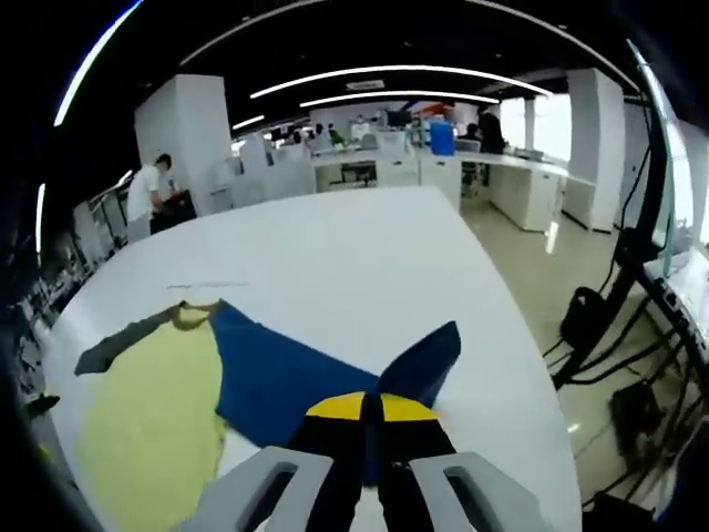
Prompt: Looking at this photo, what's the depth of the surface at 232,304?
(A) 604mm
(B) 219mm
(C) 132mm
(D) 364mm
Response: D

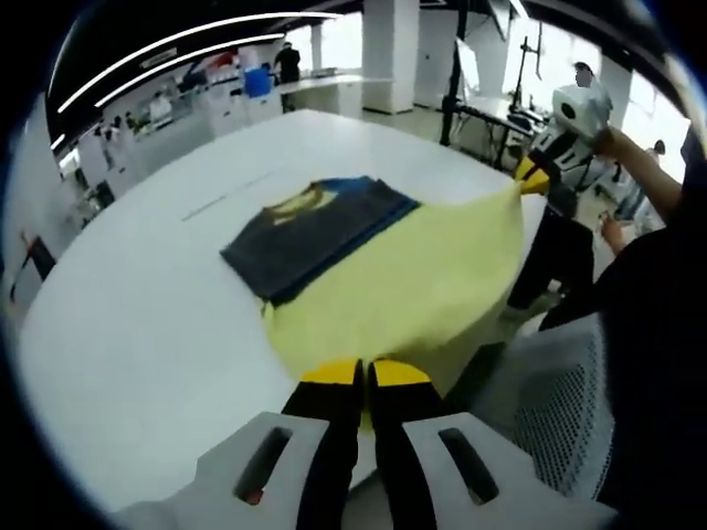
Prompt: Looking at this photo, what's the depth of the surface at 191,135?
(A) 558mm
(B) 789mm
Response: B

